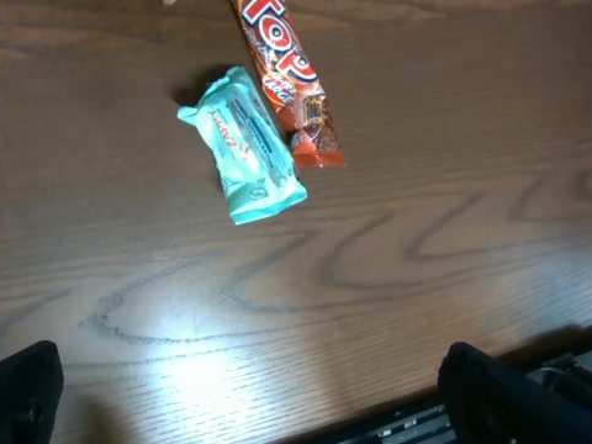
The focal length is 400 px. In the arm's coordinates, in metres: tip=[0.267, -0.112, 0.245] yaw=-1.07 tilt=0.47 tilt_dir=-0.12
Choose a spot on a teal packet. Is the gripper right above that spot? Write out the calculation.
Teal packet: pixel (230, 117)
Going straight down, the gripper lands at: (162, 238)
Offset right in the picture ≈ 0.048 m
Offset up in the picture ≈ 0.096 m
Picture right, in the arm's axes = (cos(yaw), sin(yaw)) = (cos(-1.07), sin(-1.07)) = (0.480, -0.877)
Picture up, in the arm's axes = (-sin(yaw), cos(yaw)) = (0.877, 0.480)
Move = offset right · picture right + offset up · picture up = 0.048 · (0.480, -0.877) + 0.096 · (0.877, 0.480) = (0.107, 0.004) m
Target = tip + move = (0.267, -0.112) + (0.107, 0.004) = (0.374, -0.108) m
Distance to move = √(0.107² + 0.004²) = 0.107 m
Lined up (within 0.02 m)? 0.107 ≥ 0.02, so no
